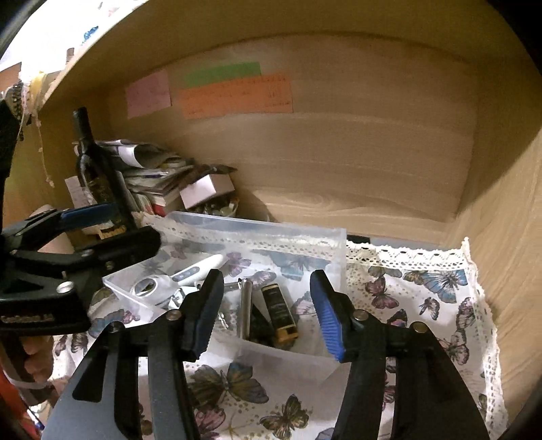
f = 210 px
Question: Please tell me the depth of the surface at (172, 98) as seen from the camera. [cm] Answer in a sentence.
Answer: From the lens, the surface at (172, 98) is about 32.9 cm away.

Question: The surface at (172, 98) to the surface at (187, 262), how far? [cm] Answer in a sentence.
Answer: The estimated distance from the surface at (187, 262) to the surface at (172, 98) is 31.6 cm.

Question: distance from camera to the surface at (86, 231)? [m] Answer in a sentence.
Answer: The depth of the surface at (86, 231) is 0.370 m.

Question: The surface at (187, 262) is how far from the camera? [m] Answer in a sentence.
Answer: Measured from the camera, the surface at (187, 262) is 0.317 m away.

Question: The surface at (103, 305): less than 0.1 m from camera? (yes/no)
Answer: No.

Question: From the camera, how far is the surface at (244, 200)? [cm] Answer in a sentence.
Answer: Seen from the camera, the surface at (244, 200) lies at a depth of 41.0 cm.

